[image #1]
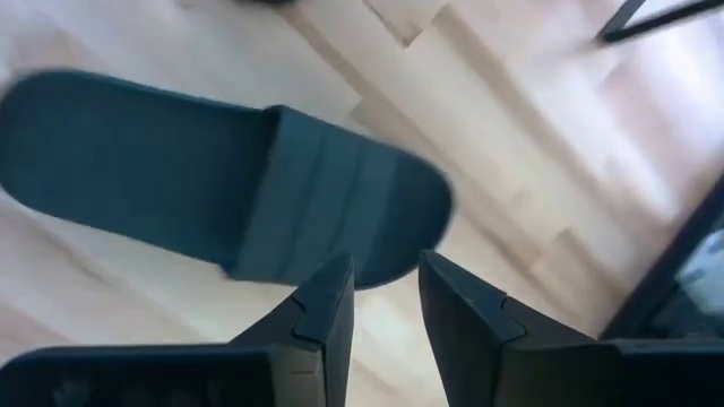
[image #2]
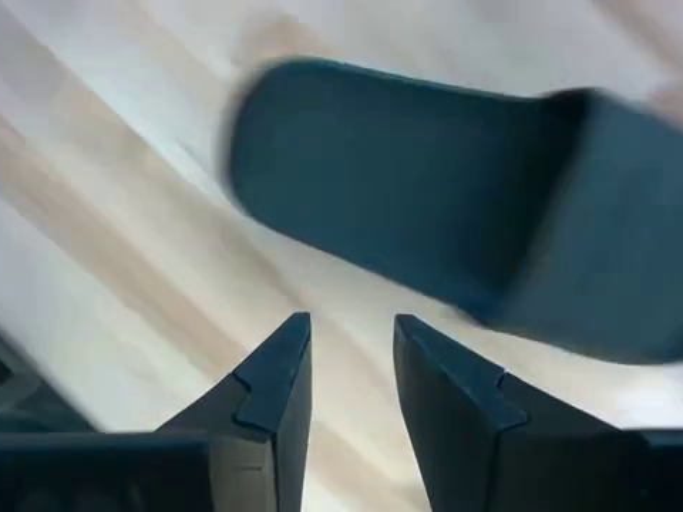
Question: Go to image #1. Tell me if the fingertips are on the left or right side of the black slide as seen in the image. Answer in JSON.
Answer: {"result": "right"}

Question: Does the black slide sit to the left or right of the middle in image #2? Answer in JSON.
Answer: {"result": "right"}

